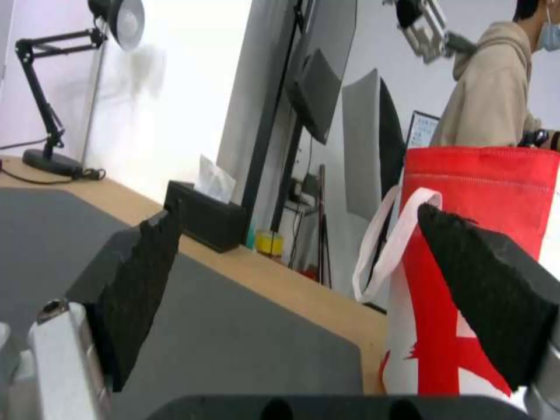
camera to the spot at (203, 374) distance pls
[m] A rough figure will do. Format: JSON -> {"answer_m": 0.36}
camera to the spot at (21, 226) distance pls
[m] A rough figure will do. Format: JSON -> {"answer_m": 0.51}
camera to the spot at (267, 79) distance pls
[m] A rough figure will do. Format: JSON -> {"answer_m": 1.15}
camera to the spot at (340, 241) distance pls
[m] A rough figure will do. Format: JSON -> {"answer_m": 3.11}
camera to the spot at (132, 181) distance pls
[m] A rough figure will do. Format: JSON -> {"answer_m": 1.03}
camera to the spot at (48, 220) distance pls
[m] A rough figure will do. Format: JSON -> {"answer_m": 0.56}
